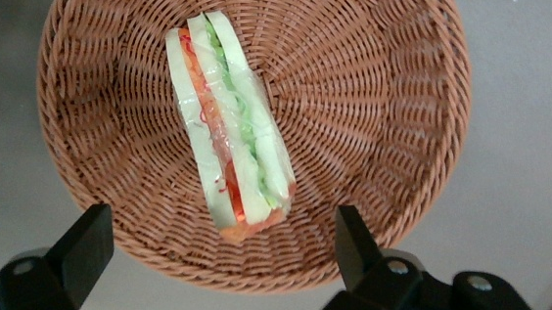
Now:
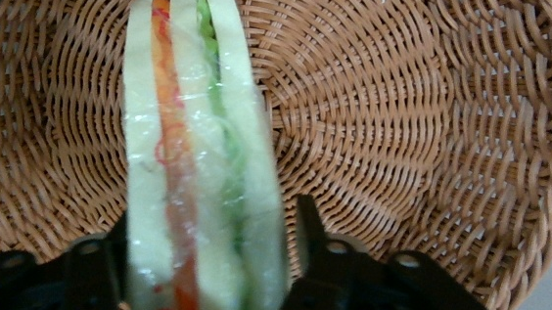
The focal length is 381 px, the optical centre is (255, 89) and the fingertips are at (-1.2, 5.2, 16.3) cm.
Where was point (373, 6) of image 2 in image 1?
[319, 1]
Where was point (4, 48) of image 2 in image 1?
[91, 82]
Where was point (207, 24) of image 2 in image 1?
[215, 39]
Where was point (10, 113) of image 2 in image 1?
[102, 124]
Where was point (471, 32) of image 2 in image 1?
[385, 6]
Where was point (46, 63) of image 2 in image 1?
[116, 87]
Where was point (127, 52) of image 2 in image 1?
[170, 66]
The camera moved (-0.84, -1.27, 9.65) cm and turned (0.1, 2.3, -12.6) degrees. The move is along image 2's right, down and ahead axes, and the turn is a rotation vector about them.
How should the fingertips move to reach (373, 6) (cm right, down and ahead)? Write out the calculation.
In image 1: (319, 1)
Lens distortion: small
Corrected for the turn = (319, 1) rotated by (-0.1, -2.3, 12.6) degrees = (321, 17)
Shift in x = 321 - 373 = -52 px
Pixels from centre = 321 - 255 = 66 px
Depth = (focal length * move right - pixels from centre * move ahead) / shift = (381 * (-0.84) - 66 * 9.65) / (-52) = (-320.04 - 636.9) / (-52) = -956.94 / (-52) = 18.4 cm
Right of the camera = (x - centre x) * depth / focal length = (373 - 255) * 18.4 / 381 = 5.7 cm
Down from the camera = (y - centre y) * depth / focal length = (6 - 89) * 18.4 / 381 = -4.0 cm
Offset = (right, down, depth) - fingertips = (5.7, -4.0, 18.4) - (-1.2, 5.2, 16.3) = (6.9, -9.2, 2.1) cm
Between the fingers? no
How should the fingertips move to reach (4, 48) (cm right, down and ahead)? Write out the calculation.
In image 1: (91, 82)
Lens distortion: small
Corrected for the turn = (91, 82) rotated by (-0.1, -2.3, 12.6) degrees = (78, 45)
Shift in x = 78 - 4 = 74 px
Pixels from centre = 78 - 255 = -177 px
Depth = (focal length * move right - pixels from centre * move ahead) / shift = (381 * (-0.84) - (-177) * 9.65) / 74 = (-320.04 - (-1708.05)) / 74 = 1388.01 / 74 = 18.8 cm
Right of the camera = (x - centre x) * depth / focal length = (4 - 255) * 18.8 / 381 = -12.4 cm
Down from the camera = (y - centre y) * depth / focal length = (48 - 89) * 18.8 / 381 = -2.0 cm
Offset = (right, down, depth) - fingertips = (-12.4, -2.0, 18.8) - (-1.2, 5.2, 16.3) = (-11.2, -7.2, 2.5) cm
Between the fingers? no
